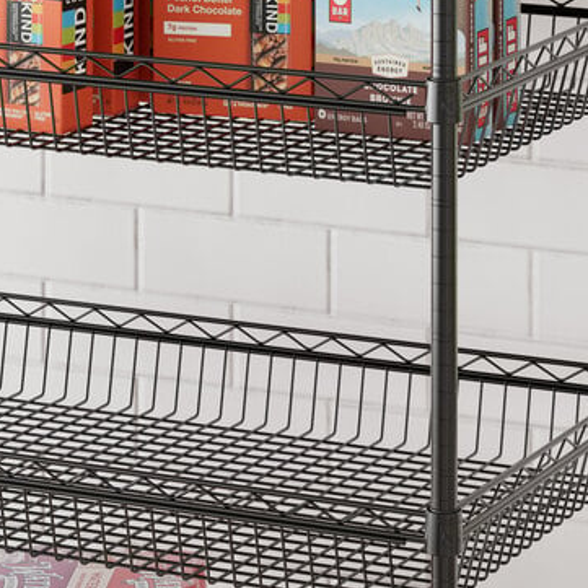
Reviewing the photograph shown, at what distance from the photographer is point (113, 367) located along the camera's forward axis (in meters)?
4.64

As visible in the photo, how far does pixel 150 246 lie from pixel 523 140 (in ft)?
3.76

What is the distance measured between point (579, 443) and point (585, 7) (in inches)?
25.4

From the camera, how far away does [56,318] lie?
15.6 feet

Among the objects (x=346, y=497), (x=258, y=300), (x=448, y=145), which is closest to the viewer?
(x=448, y=145)

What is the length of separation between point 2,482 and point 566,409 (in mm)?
894

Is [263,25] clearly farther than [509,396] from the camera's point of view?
No

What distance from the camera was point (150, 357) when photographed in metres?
4.72

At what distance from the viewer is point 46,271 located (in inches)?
189

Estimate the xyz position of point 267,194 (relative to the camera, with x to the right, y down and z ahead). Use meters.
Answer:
(-0.03, -0.13, 4.55)

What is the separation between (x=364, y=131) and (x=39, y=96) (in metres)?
0.46

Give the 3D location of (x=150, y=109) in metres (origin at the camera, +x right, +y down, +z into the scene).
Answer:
(-0.16, -0.20, 3.94)

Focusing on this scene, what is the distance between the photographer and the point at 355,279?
14.8 feet

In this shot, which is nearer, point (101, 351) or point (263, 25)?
point (263, 25)

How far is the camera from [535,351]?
14.4 feet

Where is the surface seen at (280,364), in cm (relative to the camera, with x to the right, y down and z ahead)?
(-2, 9, 460)

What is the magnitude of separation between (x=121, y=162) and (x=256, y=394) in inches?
13.9

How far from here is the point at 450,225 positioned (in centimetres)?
322

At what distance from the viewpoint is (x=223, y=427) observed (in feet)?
14.7

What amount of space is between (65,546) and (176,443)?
50 cm

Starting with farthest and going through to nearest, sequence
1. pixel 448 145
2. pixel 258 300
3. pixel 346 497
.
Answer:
1. pixel 258 300
2. pixel 346 497
3. pixel 448 145

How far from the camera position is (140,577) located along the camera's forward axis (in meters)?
4.13
